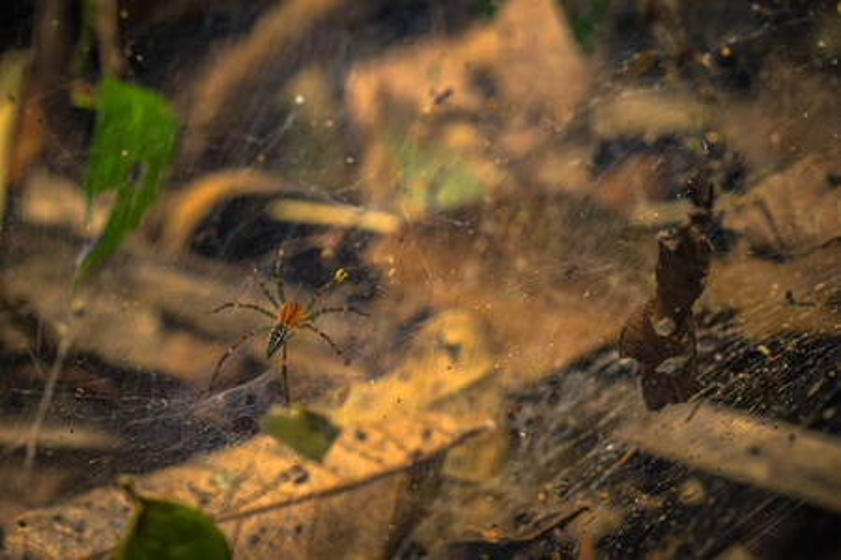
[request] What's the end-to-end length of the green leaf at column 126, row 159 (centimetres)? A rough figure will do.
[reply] 3
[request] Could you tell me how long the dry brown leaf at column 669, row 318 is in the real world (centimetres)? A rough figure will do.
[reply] 3
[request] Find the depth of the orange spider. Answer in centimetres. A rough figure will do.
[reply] 13
